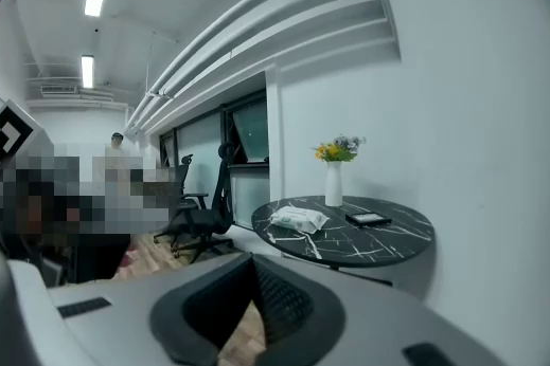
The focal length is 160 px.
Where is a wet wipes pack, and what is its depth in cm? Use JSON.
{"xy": [307, 221], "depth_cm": 50.9}
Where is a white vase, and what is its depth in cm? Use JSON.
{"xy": [333, 179], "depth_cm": 78.7}
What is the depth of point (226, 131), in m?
2.087
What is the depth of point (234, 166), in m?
2.037
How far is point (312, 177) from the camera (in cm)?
118.7
